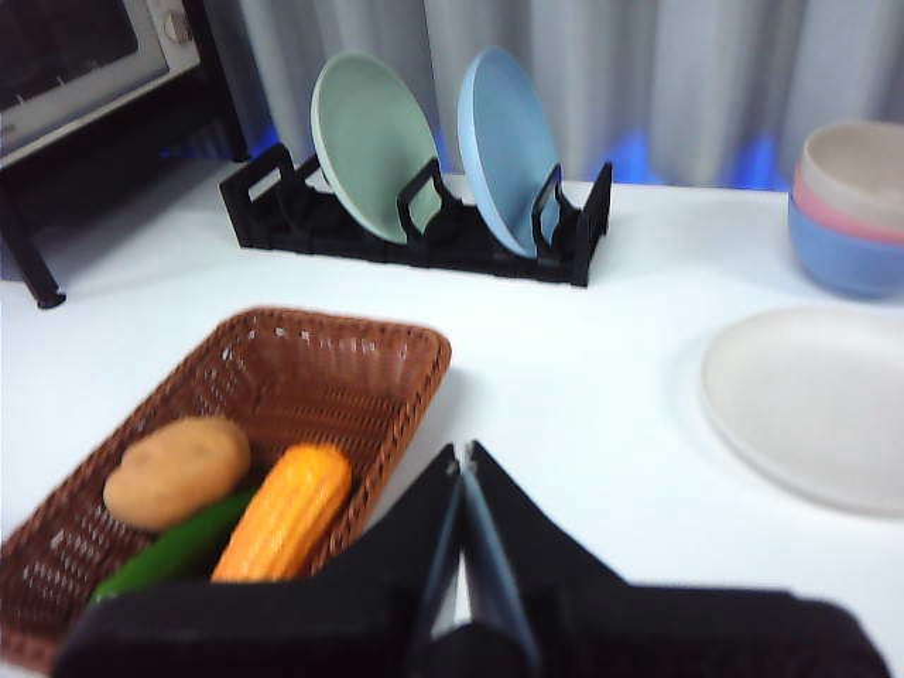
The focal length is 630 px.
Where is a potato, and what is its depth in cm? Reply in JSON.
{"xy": [177, 471], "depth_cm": 38.7}
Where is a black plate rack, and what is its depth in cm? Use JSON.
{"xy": [435, 247], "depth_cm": 67.3}
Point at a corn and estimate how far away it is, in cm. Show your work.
Pixel: (284, 512)
Opposite edges: (252, 498), (318, 541)
Size in pixels = sqrt((318 - 252)^2 + (541 - 498)^2) = 79 px
Real size ≈ 4.7 cm
Distance from the camera = focal length * real size / size in pixels = 630 * 4.7 / 79 = 37.5 cm
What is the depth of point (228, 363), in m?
0.500
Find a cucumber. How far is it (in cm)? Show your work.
Pixel: (174, 552)
Opposite edges: (164, 534), (194, 573)
Size in pixels = sqrt((194 - 164)^2 + (573 - 534)^2) = 49 px
Real size ≈ 2.9 cm
Distance from the camera = focal length * real size / size in pixels = 630 * 2.9 / 49 = 37.3 cm
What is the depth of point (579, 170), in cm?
81.4
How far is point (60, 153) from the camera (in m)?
0.695
